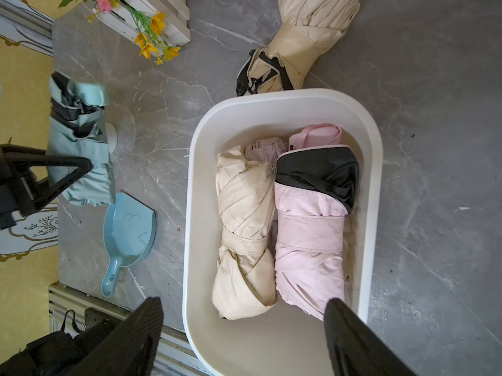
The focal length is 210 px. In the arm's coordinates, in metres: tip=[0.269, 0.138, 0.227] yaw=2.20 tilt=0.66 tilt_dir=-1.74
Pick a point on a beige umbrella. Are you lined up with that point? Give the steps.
Beige umbrella: at (317, 21)
Going straight down, the gripper lands at: (298, 248)
Gap right in the picture: about 0.006 m
Gap up in the picture: about 0.222 m
Picture right, in the arm's axes = (cos(yaw), sin(yaw)) = (cos(2.20), sin(2.20)) = (-0.589, 0.808)
Picture up, in the arm's axes = (-sin(yaw), cos(yaw)) = (-0.808, -0.589)
Move = gap right * picture right + gap up * picture up = 0.006 * (-0.589, 0.808) + 0.222 * (-0.808, -0.589) = (-0.183, -0.126) m
Target = tip + move = (0.269, 0.138) + (-0.183, -0.126) = (0.086, 0.012) m
Distance to move = sqrt((-0.183)^2 + (-0.126)^2) = 0.222 m
Lined up (within 0.02 m)? 0.222 >= 0.02, so no
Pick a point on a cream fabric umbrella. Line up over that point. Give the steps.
Cream fabric umbrella: at (243, 293)
Going straight down, the gripper lands at: (298, 248)
Gap right in the picture: about -0.055 m
Gap up in the picture: about -0.050 m
Picture right, in the arm's axes = (cos(yaw), sin(yaw)) = (cos(2.20), sin(2.20)) = (-0.589, 0.808)
Picture up, in the arm's axes = (-sin(yaw), cos(yaw)) = (-0.808, -0.589)
Move = gap right * picture right + gap up * picture up = -0.055 * (-0.589, 0.808) + (-0.050) * (-0.808, -0.589) = (0.073, -0.015) m
Target = tip + move = (0.269, 0.138) + (0.073, -0.015) = (0.342, 0.123) m
Distance to move = sqrt(0.073^2 + (-0.015)^2) = 0.075 m
Lined up to begin with (within 0.02 m)? 0.075 >= 0.02, so no
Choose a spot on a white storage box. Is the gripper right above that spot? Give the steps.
White storage box: at (275, 342)
Going straight down, the gripper lands at: (298, 248)
Gap right in the picture: about -0.031 m
Gap up in the picture: about -0.107 m
Picture right, in the arm's axes = (cos(yaw), sin(yaw)) = (cos(2.20), sin(2.20)) = (-0.589, 0.808)
Picture up, in the arm's axes = (-sin(yaw), cos(yaw)) = (-0.808, -0.589)
Move = gap right * picture right + gap up * picture up = -0.031 * (-0.589, 0.808) + (-0.107) * (-0.808, -0.589) = (0.105, 0.038) m
Target = tip + move = (0.269, 0.138) + (0.105, 0.038) = (0.374, 0.176) m
Distance to move = sqrt(0.105^2 + 0.038^2) = 0.112 m
Lined up (within 0.02 m)? 0.112 >= 0.02, so no
